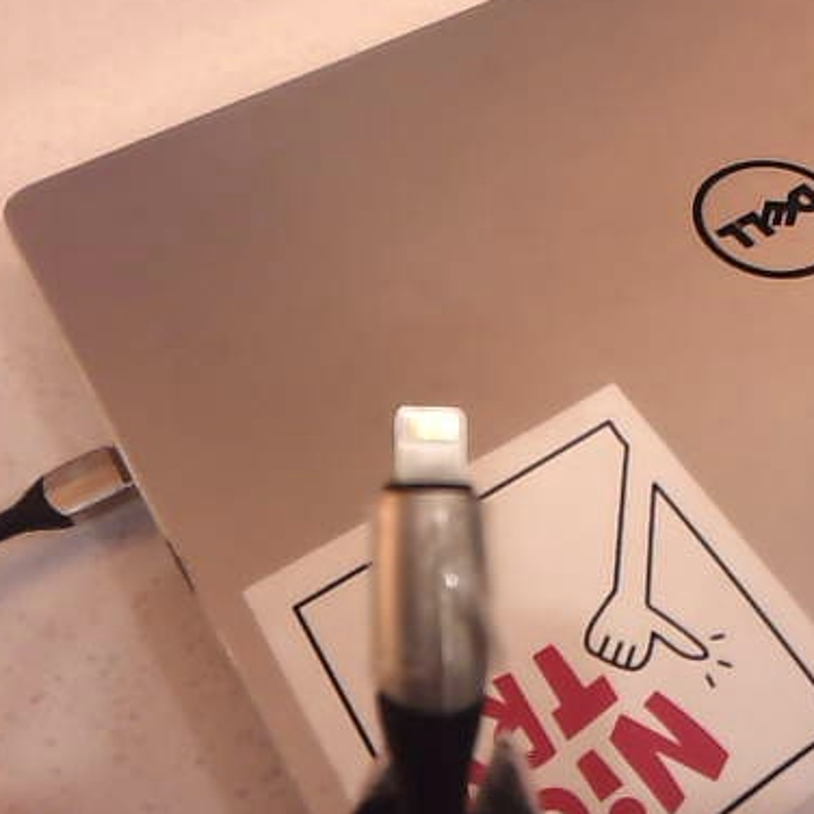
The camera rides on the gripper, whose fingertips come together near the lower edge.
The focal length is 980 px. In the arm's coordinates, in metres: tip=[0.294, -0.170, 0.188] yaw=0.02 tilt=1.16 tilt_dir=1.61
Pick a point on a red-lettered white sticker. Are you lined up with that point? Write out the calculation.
Red-lettered white sticker: at (581, 665)
Where the gripper would land if lowered straight down: below the image
Offset right in the image ≈ 0.013 m
Offset up in the image ≈ 0.045 m
Image right, in the arm's axes = (cos(yaw), sin(yaw)) = (cos(0.02), sin(0.02)) = (1.000, 0.020)
Image up, in the arm's axes = (-sin(yaw), cos(yaw)) = (-0.020, 1.000)
Move = offset right × image right + offset up × image up = 0.013 × (1.000, 0.020) + 0.045 × (-0.020, 1.000) = (0.012, 0.045) m
Goal = tip + move = (0.294, -0.170) + (0.012, 0.045) = (0.306, -0.125) m
Distance to move = √(0.012² + 0.045²) = 0.047 m
Lined up (within 0.02 m)? 0.047 ≥ 0.02, so no
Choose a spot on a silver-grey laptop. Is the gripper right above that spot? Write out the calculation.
Silver-grey laptop: at (702, 405)
Where the gripper would land if lowered straight down: below the image
Offset right in the image ≈ 0.040 m
Offset up in the image ≈ 0.103 m
Image right, in the arm's axes = (cos(yaw), sin(yaw)) = (cos(0.02), sin(0.02)) = (1.000, 0.020)
Image up, in the arm's axes = (-sin(yaw), cos(yaw)) = (-0.020, 1.000)
Move = offset right × image right + offset up × image up = 0.040 × (1.000, 0.020) + 0.103 × (-0.020, 1.000) = (0.038, 0.104) m
Goal = tip + move = (0.294, -0.170) + (0.038, 0.104) = (0.332, -0.066) m
Distance to move = √(0.038² + 0.104²) = 0.111 m
Lined up (within 0.02 m)? 0.111 ≥ 0.02, so no
